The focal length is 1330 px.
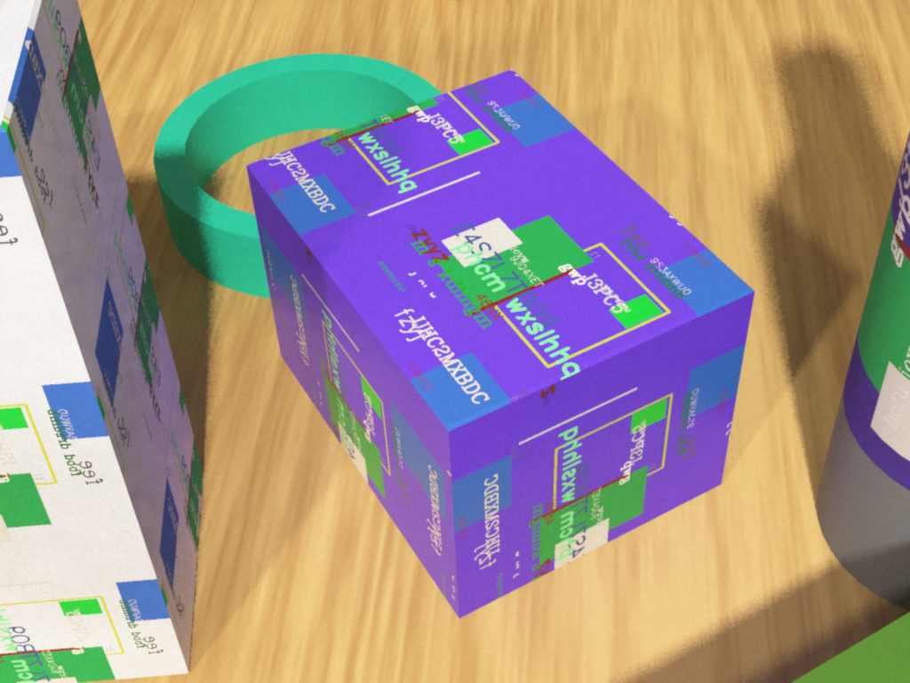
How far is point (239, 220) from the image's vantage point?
389 millimetres

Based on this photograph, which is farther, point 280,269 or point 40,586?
point 280,269

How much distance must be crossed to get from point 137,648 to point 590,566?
0.110 meters

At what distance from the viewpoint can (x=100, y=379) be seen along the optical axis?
247mm

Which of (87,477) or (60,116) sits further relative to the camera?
(87,477)

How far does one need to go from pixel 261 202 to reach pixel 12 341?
0.112m

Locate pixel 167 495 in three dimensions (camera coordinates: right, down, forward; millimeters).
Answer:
(-65, 35, 302)

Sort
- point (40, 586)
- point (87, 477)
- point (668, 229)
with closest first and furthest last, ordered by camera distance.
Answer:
point (87, 477), point (40, 586), point (668, 229)

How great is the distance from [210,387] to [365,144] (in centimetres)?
8.7

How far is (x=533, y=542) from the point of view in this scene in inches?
12.36

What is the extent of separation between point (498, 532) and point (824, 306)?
14.2cm

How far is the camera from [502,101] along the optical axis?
13.67 inches

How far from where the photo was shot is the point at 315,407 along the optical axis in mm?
369

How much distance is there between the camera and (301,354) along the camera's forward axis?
35.8cm

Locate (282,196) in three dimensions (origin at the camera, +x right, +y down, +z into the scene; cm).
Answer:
(-4.2, -3.5, 32.3)

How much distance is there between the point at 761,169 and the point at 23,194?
0.932ft

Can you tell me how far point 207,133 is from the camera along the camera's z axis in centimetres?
43.3

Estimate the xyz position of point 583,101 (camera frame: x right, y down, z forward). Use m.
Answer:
(0.045, -0.084, 0.465)

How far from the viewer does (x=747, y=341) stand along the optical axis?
38.1 cm

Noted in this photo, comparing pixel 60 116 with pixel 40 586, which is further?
pixel 40 586

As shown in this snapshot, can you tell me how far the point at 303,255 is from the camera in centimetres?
31.7

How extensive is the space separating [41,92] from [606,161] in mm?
151

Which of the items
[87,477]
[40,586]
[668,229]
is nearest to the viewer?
[87,477]
